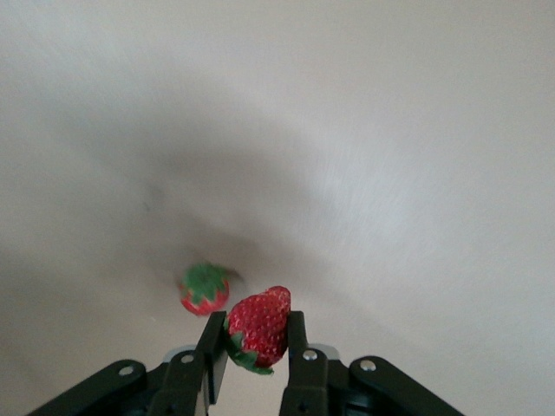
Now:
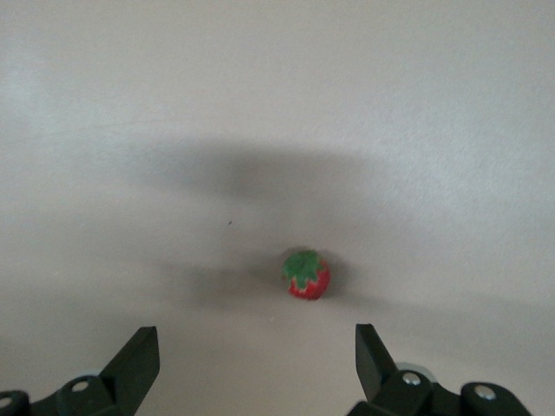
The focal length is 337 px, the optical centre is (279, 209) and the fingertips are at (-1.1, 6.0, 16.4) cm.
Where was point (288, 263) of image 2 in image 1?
[190, 272]
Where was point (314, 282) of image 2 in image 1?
[209, 302]
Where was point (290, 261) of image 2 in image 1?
[193, 270]
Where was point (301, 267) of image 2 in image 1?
[202, 281]
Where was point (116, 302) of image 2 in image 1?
out of view
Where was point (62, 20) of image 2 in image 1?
out of view
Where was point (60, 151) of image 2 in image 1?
out of view
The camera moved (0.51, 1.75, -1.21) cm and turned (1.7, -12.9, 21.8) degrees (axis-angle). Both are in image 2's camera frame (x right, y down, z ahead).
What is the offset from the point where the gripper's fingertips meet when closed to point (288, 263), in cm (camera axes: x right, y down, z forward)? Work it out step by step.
In image 1: (190, 272)
Lens distortion: small
With the camera's turn undone = (190, 272) rotated by (-1.7, 12.9, -21.8) degrees = (297, 295)
Disparity in y = 295 - 263 = 32 px
Pixels from centre = 295 - 209 = 86 px
Depth = (focal length * move down - pixels from centre * move ahead) / disparity = (337 * 1.75 - 86 * (-1.21)) / 32 = (589.75 - (-104.06)) / 32 = 693.81 / 32 = 21.7 cm
Right of the camera = (x - centre x) * depth / focal length = (288 - 279) * 21.7 / 337 = 0.6 cm
Down from the camera = (y - centre y) * depth / focal length = (263 - 209) * 21.7 / 337 = 3.5 cm
Offset = (right, down, depth) - fingertips = (0.6, 3.5, 21.7) - (-1.1, 6.0, 16.4) = (1.7, -2.5, 5.3) cm
Would the fingertips close on that exact spot? no
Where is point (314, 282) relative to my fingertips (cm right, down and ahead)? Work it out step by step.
In image 1: (209, 302)
Lens distortion: small
With the camera's turn undone = (209, 302) rotated by (-1.7, 12.9, -21.8) degrees = (325, 317)
Disparity in y = 317 - 282 = 35 px
Pixels from centre = 317 - 209 = 108 px
Depth = (focal length * move down - pixels from centre * move ahead) / disparity = (337 * 1.75 - 108 * (-1.21)) / 35 = (589.75 - (-130.68)) / 35 = 720.43 / 35 = 20.6 cm
Right of the camera = (x - centre x) * depth / focal length = (314 - 279) * 20.6 / 337 = 2.1 cm
Down from the camera = (y - centre y) * depth / focal length = (282 - 209) * 20.6 / 337 = 4.5 cm
Offset = (right, down, depth) - fingertips = (2.1, 4.5, 20.6) - (-1.1, 6.0, 16.4) = (3.2, -1.5, 4.2) cm
Would the fingertips close on that exact spot? no
